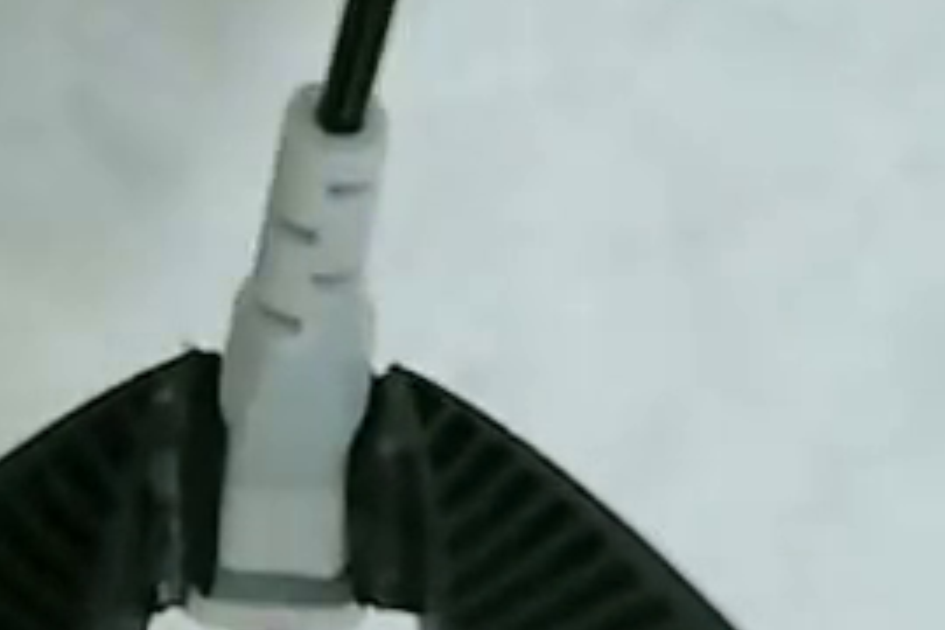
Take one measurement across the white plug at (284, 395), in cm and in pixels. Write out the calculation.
Actual span ~ 1.1 cm
Endpoints: (223, 392), (367, 401)
Span in pixels = sqrt((367 - 223)**2 + (401 - 392)**2) = 144 px
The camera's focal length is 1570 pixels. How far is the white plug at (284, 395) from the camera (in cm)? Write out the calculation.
Distance = focal length * actual span / span in pixels = 1570 * 1.1 / 144 = 12.0 cm
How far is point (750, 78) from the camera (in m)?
0.147
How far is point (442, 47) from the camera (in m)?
0.148
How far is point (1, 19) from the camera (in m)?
0.153
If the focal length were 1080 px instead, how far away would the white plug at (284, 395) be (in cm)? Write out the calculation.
Distance = focal length * actual span / span in pixels = 1080 * 1.1 / 144 = 8.2 cm
